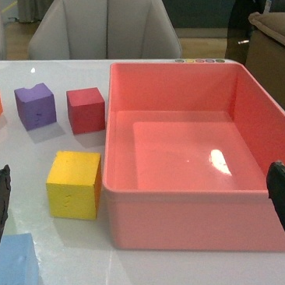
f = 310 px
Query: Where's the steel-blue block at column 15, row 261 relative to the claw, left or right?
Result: Left, I think.
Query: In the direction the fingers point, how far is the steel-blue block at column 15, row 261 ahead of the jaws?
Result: Something like 10 cm.
